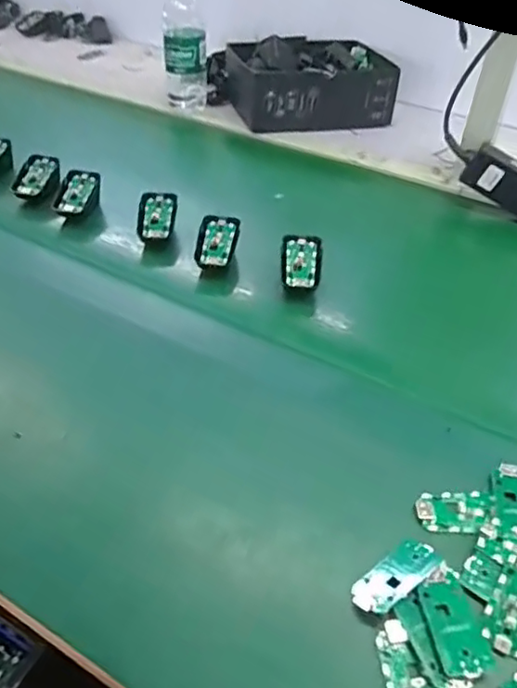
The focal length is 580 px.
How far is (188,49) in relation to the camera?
0.898m

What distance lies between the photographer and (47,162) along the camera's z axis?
74.7 centimetres

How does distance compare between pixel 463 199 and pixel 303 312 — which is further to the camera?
pixel 463 199

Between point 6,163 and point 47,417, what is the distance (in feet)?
1.548

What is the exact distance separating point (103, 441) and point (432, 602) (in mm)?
268

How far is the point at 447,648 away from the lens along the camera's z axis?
35.9cm

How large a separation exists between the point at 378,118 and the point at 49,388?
2.344 ft

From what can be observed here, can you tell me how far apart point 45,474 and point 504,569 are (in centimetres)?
33.8

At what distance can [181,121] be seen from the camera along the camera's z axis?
1005 mm

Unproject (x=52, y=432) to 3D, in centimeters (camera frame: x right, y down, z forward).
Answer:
(-16.7, 7.2, 47.4)

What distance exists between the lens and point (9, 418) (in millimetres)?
472

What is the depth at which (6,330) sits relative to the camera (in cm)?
51.8

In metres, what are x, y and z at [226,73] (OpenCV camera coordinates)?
(-0.057, -0.476, 1.012)

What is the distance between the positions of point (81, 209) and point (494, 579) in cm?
57.2

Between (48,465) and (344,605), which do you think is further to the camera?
(48,465)

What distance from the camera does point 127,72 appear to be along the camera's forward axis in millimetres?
1191

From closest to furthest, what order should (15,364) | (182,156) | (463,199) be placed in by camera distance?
1. (15,364)
2. (463,199)
3. (182,156)

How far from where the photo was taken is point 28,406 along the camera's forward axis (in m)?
0.481

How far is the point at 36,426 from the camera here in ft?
1.556

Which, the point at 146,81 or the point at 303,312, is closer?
the point at 303,312

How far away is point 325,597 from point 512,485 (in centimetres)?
16.6

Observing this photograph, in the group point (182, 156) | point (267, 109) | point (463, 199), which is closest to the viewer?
point (463, 199)

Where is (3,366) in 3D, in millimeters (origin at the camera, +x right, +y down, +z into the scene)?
(-218, 19, 495)
